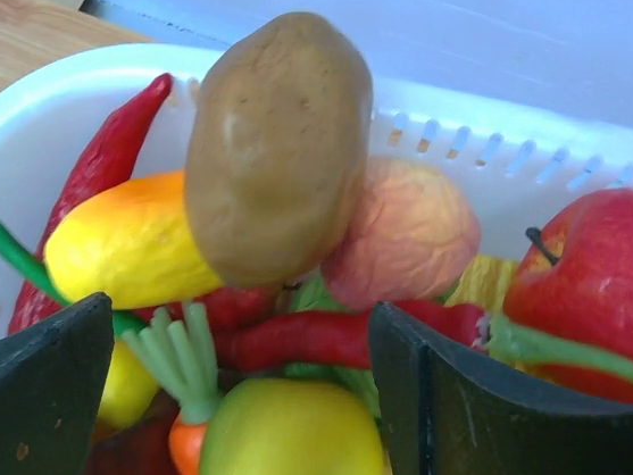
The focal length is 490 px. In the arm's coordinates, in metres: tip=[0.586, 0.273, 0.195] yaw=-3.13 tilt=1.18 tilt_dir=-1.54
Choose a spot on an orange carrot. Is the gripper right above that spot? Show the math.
Orange carrot: pixel (172, 347)
Where the gripper would land: (256, 337)
Gap right in the picture ≈ -0.036 m
Gap up in the picture ≈ -0.006 m
Picture right, in the arm's axes = (cos(yaw), sin(yaw)) = (cos(-3.13), sin(-3.13)) = (-1.000, -0.012)
Picture up, in the arm's axes = (-sin(yaw), cos(yaw)) = (0.012, -1.000)
Move = gap right * picture right + gap up * picture up = -0.036 * (-1.000, -0.012) + (-0.006) * (0.012, -1.000) = (0.036, 0.006) m
Target = tip + move = (0.586, 0.273) + (0.036, 0.006) = (0.622, 0.279) m
Length of the move = sqrt(0.036^2 + 0.006^2) = 0.036 m
Lined up (within 0.02 m)? 0.036 >= 0.02, so no
